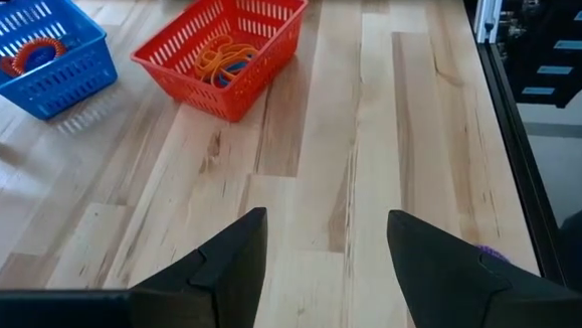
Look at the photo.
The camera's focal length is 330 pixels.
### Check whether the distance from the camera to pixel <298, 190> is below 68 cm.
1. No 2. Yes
2

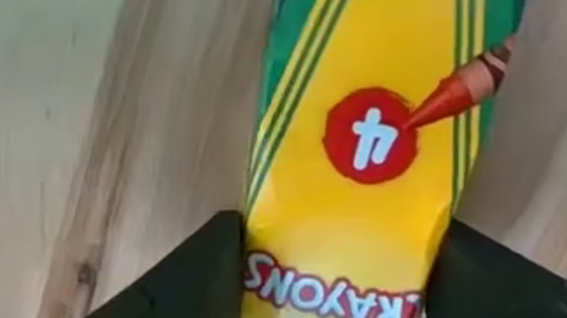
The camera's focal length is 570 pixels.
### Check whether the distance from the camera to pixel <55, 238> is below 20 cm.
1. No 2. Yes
2

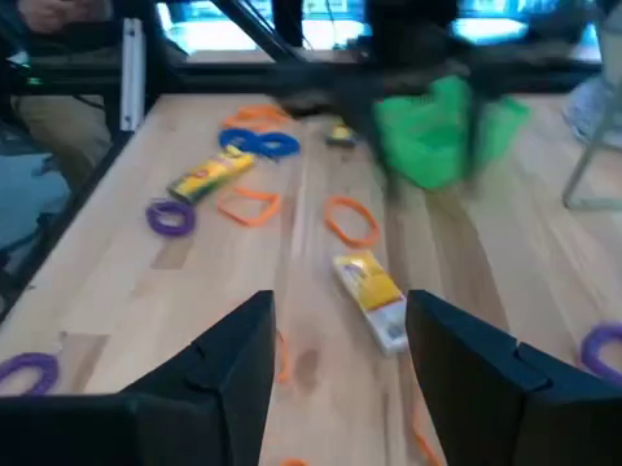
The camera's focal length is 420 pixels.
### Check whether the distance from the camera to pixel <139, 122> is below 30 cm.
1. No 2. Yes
1

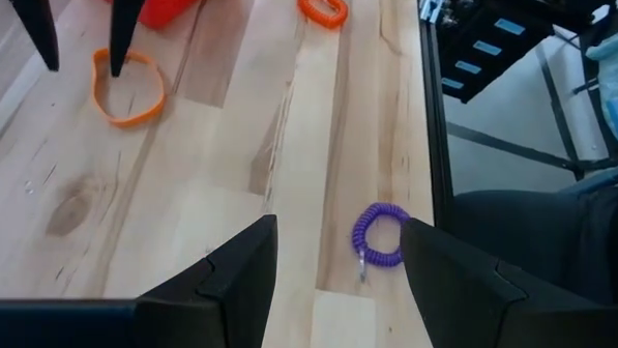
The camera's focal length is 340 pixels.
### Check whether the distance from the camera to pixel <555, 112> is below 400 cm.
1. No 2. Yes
2

